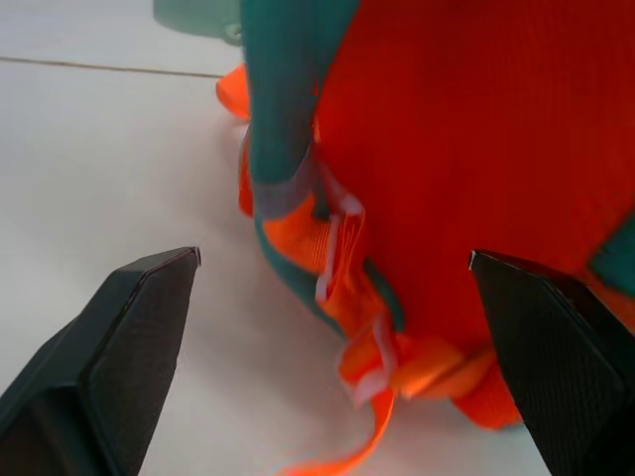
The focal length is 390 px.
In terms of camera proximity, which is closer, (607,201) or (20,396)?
(20,396)

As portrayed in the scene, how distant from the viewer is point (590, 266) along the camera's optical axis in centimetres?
9.3

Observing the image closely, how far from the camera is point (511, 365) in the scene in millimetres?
84

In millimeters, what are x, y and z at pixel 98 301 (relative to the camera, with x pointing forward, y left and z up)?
(68, 37, -11)

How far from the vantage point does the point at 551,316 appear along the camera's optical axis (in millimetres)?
70

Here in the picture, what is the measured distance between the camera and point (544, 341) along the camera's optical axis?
72mm

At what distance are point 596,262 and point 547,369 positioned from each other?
38 mm

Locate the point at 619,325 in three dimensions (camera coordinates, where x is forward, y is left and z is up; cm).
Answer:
(6.4, -5.1, -1.5)

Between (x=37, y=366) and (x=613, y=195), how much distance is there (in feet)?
0.37

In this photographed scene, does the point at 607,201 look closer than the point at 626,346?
No

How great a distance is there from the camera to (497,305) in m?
0.09

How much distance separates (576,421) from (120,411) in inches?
2.90

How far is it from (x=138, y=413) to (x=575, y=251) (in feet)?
0.33

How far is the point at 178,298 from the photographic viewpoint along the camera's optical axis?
0.09 m

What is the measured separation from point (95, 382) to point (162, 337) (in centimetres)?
2.2

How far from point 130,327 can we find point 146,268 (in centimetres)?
1.5

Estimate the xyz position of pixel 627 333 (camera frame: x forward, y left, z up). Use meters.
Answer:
(0.063, -0.051, -0.016)

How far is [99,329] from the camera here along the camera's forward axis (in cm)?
6.1

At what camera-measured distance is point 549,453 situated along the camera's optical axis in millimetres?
70

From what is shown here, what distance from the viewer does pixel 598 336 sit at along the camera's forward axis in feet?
0.20
